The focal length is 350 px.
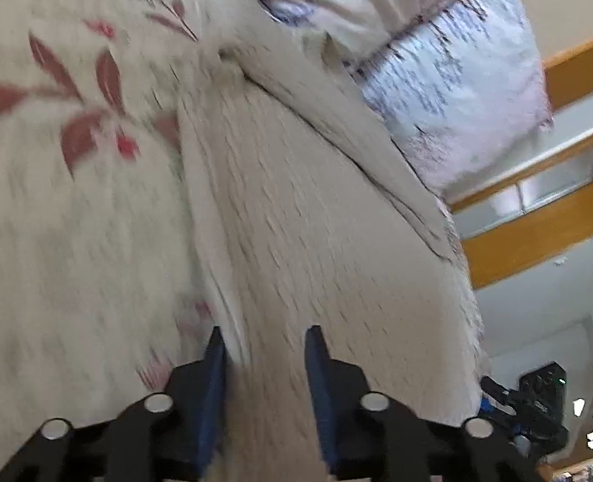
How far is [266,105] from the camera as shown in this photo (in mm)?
224

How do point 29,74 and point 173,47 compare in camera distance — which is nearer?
point 29,74

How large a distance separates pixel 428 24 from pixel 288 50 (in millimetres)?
298

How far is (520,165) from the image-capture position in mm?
881

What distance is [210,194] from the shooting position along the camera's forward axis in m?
0.14

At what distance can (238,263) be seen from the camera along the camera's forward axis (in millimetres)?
138

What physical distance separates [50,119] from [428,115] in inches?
22.66

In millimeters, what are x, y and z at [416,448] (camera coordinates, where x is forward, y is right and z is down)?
(62, 27, 44)

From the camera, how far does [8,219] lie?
75mm

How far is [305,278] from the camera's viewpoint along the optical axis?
0.18m

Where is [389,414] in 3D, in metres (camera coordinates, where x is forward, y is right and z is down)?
(0.073, 0.023, 0.041)

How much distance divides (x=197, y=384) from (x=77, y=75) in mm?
129

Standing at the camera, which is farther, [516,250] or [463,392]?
[516,250]

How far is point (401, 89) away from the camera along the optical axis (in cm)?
50.2

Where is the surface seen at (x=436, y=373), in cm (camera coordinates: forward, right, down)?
(30.1, 13.7, 12.6)

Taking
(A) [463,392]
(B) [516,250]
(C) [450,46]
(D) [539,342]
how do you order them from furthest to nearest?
1. (D) [539,342]
2. (B) [516,250]
3. (C) [450,46]
4. (A) [463,392]

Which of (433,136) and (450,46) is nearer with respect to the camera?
(450,46)

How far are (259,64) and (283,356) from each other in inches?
7.52

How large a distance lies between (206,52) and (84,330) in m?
0.17

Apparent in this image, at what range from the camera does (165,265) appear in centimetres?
11.8

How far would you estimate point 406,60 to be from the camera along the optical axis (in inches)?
18.57

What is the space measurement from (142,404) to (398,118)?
574mm

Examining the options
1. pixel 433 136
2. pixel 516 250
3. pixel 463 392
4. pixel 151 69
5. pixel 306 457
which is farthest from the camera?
pixel 516 250
